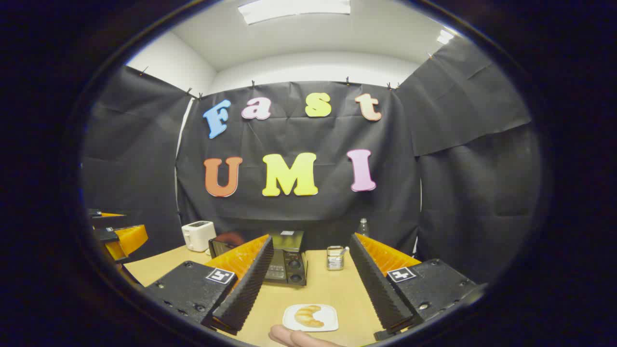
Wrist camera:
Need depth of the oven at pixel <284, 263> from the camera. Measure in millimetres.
414 millimetres
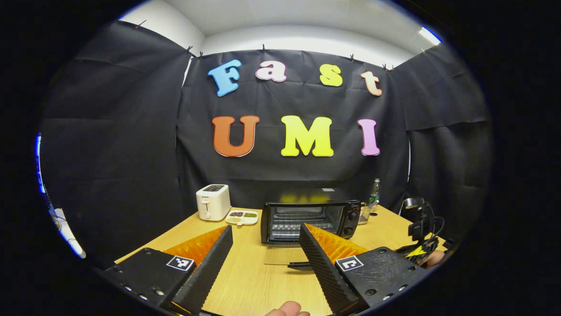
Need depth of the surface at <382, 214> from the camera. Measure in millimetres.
622 millimetres
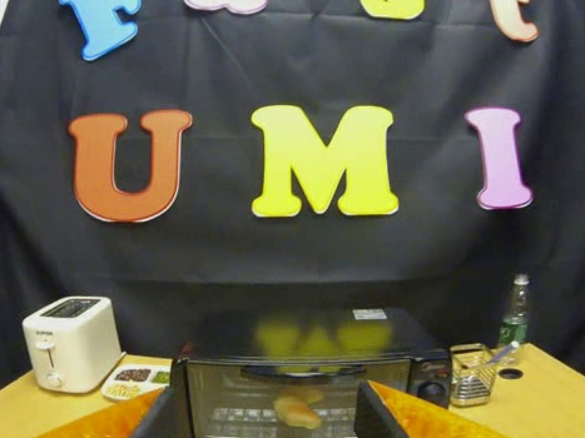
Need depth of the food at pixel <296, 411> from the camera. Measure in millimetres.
407 millimetres
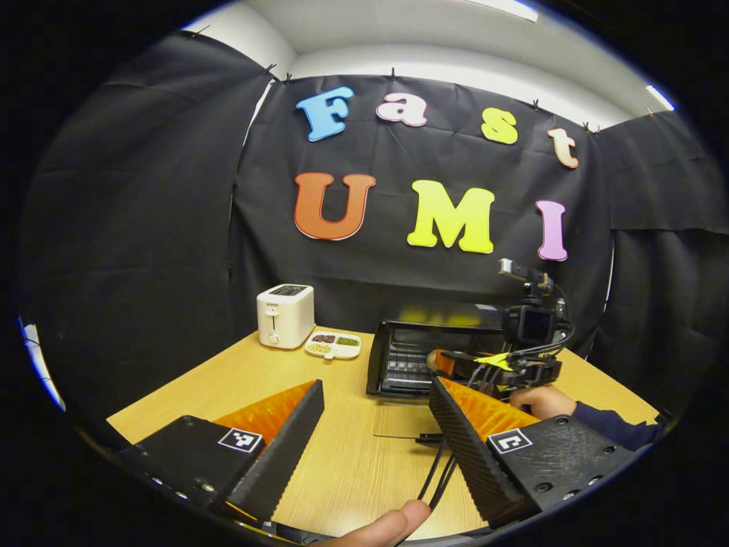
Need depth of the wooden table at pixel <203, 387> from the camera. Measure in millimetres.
335 millimetres
